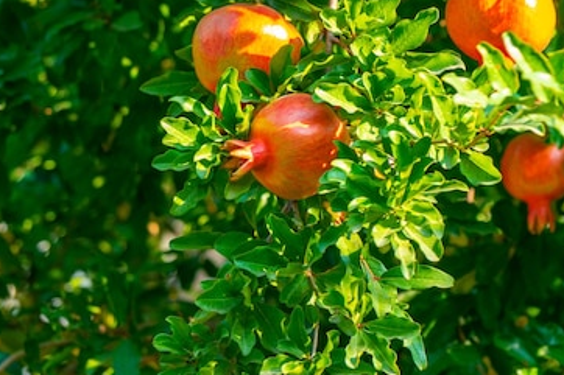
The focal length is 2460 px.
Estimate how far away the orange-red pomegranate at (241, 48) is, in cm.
176.5
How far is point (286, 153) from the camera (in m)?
1.705
